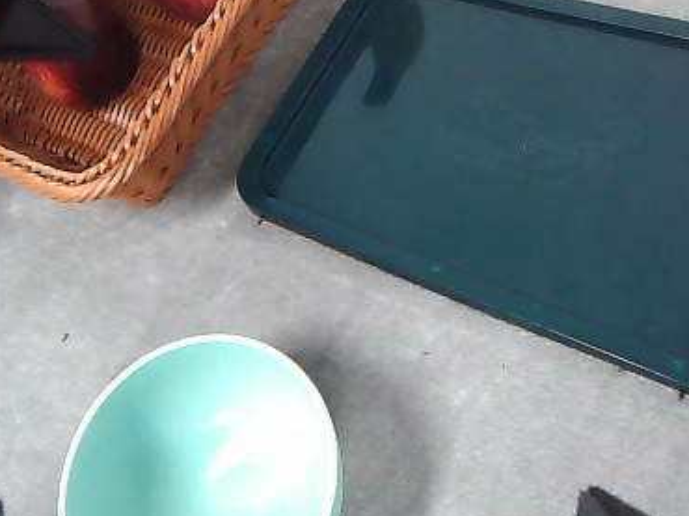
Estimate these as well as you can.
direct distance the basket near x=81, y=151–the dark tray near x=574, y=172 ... 0.278 metres
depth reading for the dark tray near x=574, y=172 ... 0.390 metres
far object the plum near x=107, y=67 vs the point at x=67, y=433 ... The plum near x=107, y=67
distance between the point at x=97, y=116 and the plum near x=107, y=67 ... 0.032 metres
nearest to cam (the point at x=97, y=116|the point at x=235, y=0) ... The point at x=235, y=0
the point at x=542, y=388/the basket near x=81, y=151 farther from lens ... The basket near x=81, y=151
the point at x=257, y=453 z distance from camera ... 0.378 metres
